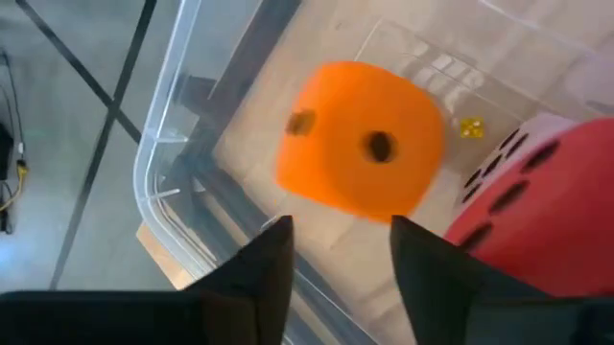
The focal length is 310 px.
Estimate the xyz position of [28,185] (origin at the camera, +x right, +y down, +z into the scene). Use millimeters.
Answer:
(-2230, 81, 2434)

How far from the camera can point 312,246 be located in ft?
0.99

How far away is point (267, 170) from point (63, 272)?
294.5 centimetres

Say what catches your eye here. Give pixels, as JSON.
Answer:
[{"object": "red die", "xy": [537, 207]}, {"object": "orange die", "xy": [360, 151]}]

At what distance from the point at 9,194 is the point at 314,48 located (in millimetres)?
3501

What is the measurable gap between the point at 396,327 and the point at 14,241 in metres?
3.66

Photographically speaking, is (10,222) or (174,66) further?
(10,222)

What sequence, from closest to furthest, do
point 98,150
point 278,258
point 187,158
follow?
point 278,258 → point 187,158 → point 98,150

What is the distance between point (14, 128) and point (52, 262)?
3.548 feet

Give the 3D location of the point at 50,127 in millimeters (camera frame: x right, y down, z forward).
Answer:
(-1797, -329, 2128)

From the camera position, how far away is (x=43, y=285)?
2.60m

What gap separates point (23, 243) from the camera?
8.714 ft

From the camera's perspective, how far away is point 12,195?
259.5 centimetres

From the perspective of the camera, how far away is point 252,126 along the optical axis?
30.7cm

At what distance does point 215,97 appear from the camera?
31.7cm

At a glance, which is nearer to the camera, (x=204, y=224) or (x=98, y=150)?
(x=204, y=224)

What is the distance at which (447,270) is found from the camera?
0.07 meters

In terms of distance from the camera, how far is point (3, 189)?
8.560 ft
